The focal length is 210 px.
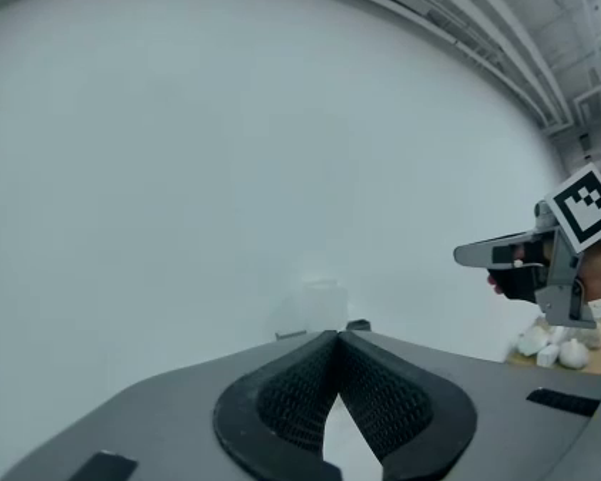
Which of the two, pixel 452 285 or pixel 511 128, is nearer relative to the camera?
pixel 452 285

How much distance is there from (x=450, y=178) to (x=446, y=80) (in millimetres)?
728

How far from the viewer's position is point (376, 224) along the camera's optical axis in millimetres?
531

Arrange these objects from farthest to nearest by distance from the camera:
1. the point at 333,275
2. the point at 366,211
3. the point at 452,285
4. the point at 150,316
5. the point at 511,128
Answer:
the point at 511,128
the point at 452,285
the point at 366,211
the point at 333,275
the point at 150,316

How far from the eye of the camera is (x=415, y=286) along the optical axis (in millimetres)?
537

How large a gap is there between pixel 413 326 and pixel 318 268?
1.047 feet

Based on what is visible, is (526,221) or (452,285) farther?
(526,221)

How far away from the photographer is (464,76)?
974mm

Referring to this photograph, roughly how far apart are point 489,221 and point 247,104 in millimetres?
1025

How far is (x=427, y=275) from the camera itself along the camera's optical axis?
0.557 meters

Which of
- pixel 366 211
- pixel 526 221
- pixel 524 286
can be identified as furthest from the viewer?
pixel 526 221

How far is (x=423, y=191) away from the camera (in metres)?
0.610

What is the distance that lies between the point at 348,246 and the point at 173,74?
0.616 m

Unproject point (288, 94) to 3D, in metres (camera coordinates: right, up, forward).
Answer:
(-0.042, 0.393, 0.511)

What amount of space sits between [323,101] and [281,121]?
0.536 ft

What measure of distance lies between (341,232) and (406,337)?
1.084 feet

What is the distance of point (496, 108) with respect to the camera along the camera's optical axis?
1057 millimetres

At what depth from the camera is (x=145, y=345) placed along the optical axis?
0.339 m

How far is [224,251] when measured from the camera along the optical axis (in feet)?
1.349

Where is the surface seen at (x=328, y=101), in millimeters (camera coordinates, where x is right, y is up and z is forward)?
(73, 405, 550)

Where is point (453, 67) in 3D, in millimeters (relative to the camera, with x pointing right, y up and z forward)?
(978, 1144, 941)

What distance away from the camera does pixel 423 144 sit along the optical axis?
2.152ft
